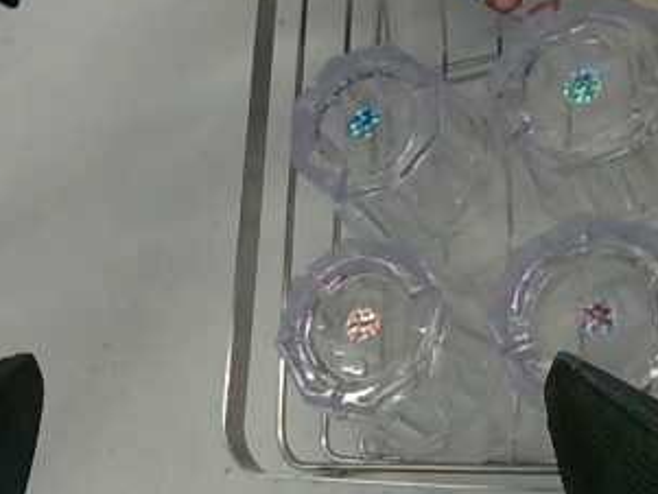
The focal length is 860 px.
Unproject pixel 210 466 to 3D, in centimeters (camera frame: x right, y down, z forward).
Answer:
(-6.3, 11.7, 45.9)

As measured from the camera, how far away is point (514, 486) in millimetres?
377

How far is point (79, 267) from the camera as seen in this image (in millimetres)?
557

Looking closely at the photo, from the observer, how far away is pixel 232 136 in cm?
52.5

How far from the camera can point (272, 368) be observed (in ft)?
1.50

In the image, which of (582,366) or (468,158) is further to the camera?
(468,158)

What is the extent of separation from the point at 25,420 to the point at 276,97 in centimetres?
39.9

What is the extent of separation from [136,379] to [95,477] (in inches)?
2.40

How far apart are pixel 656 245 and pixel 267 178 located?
27.3 cm

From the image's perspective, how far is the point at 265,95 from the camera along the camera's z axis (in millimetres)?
522

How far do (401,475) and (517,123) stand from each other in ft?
0.60

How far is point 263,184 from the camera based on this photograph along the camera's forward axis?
0.50 m

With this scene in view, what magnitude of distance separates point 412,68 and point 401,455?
0.490 ft

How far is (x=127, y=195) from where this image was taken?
555 mm

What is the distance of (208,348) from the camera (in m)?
0.48

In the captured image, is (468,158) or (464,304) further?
(468,158)

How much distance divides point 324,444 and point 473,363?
0.427 feet

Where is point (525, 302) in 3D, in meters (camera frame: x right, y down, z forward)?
(0.063, 0.018, 0.280)

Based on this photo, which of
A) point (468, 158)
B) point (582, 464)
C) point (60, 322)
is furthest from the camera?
point (60, 322)

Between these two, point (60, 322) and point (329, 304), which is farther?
point (60, 322)

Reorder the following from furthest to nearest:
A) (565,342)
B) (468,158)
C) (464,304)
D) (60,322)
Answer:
(60,322)
(468,158)
(464,304)
(565,342)

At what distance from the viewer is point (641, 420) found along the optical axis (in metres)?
0.11

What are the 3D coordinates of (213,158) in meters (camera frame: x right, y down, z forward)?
(-0.072, -0.054, 0.528)
